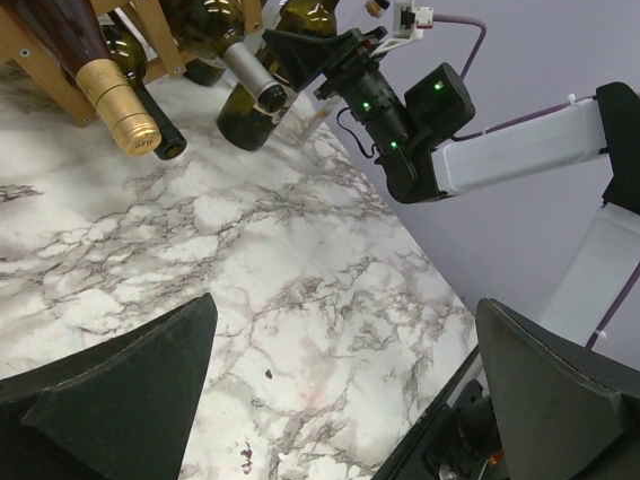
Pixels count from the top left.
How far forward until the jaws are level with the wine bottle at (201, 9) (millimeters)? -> approximately 367 millimetres
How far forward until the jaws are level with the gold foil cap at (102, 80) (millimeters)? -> approximately 203 millimetres
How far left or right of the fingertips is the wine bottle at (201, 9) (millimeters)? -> 150 millimetres to the left
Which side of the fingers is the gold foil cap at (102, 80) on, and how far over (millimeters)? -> 174 millimetres to the left
